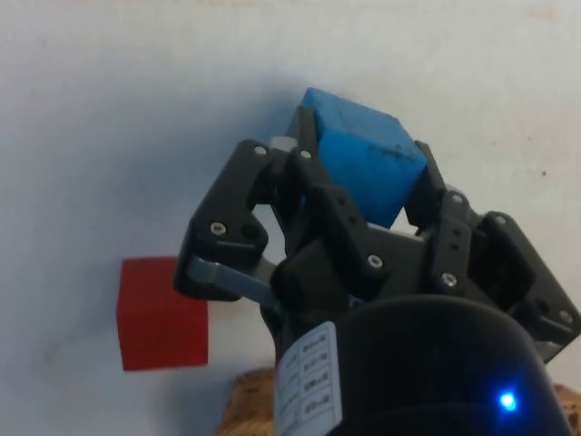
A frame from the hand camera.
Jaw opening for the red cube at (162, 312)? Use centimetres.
5 cm
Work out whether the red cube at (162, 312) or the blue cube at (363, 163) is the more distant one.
the red cube
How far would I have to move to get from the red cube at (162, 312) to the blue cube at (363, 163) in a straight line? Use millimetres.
152 mm
